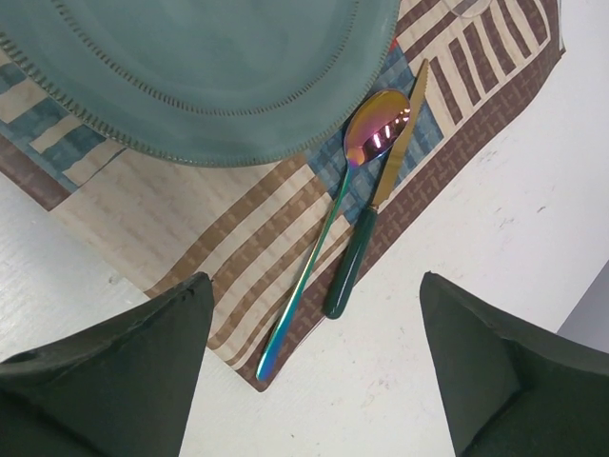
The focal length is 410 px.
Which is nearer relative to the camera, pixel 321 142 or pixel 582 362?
pixel 582 362

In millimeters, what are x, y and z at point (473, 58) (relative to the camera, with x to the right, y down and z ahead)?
(133, -133, 317)

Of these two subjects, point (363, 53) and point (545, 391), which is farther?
point (363, 53)

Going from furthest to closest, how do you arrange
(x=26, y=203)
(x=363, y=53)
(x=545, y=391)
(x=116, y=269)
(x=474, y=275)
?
(x=474, y=275), (x=363, y=53), (x=116, y=269), (x=26, y=203), (x=545, y=391)

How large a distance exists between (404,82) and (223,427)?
0.879 feet

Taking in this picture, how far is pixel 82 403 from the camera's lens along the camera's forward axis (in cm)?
7.0

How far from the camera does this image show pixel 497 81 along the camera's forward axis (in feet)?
1.091

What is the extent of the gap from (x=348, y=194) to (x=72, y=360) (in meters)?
0.229

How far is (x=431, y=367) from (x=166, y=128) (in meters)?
0.303

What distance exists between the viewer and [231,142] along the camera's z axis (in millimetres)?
222

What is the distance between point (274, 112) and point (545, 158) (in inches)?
11.71

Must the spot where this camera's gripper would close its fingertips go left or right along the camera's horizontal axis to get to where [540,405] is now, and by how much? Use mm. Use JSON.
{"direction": "right", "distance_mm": 36}

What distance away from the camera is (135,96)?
197 millimetres

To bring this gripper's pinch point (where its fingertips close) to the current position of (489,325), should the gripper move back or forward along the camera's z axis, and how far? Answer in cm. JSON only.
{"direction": "back", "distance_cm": 5.8}

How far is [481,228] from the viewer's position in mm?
363

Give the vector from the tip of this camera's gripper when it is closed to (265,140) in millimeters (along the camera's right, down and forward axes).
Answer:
(-26, -68, 81)

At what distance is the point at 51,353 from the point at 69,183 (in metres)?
0.146

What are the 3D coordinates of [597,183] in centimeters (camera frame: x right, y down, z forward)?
(33.1, -5.1, 44.8)

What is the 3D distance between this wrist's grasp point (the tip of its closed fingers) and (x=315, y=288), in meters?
0.140

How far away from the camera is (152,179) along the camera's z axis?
8.67 inches

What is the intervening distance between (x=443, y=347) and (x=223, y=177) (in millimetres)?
162

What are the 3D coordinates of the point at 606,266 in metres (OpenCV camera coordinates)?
(0.401, 0.050, 0.524)

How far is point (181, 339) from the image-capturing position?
116 mm

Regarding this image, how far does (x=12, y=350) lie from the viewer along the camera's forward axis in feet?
0.677

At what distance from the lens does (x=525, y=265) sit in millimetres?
409

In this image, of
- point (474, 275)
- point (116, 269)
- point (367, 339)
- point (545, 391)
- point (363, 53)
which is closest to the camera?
point (545, 391)

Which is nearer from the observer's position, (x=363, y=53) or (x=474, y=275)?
(x=363, y=53)
